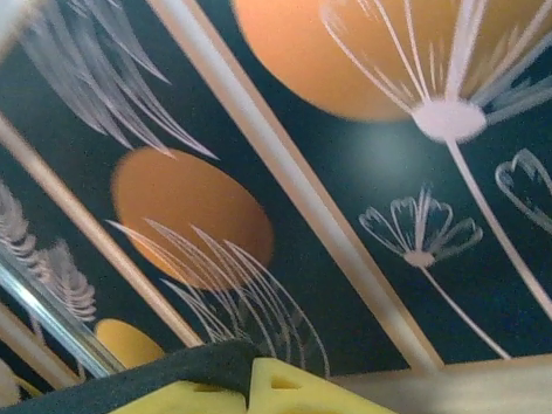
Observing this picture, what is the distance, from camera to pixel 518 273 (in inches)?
18.41

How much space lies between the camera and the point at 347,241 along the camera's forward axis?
0.52m

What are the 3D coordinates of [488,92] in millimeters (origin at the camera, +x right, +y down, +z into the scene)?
(168, -91, 382)

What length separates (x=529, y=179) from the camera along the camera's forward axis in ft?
1.35

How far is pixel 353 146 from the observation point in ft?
1.47

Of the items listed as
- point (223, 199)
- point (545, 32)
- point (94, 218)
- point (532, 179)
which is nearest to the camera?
point (545, 32)

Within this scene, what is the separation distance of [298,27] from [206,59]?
9.8cm

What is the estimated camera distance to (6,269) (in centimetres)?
79.6

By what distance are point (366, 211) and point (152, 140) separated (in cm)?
25.4

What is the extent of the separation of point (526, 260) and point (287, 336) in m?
0.33

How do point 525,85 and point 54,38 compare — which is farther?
point 54,38

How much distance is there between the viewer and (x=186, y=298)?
0.69m

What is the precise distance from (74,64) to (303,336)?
45.1 centimetres

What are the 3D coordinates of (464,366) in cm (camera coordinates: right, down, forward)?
(22.5, 19.1, 56.5)

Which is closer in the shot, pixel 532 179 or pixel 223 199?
pixel 532 179

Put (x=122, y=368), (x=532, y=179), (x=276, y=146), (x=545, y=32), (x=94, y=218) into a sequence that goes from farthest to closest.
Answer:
(x=122, y=368)
(x=94, y=218)
(x=276, y=146)
(x=532, y=179)
(x=545, y=32)

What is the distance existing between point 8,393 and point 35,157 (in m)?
0.44

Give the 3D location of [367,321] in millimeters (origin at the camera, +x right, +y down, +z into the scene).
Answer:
(113, 141, 580)

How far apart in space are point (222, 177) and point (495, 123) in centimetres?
27.6

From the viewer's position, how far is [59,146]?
0.59 meters

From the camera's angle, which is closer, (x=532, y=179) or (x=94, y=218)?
(x=532, y=179)

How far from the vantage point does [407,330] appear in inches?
22.27

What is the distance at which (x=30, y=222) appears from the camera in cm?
72.1
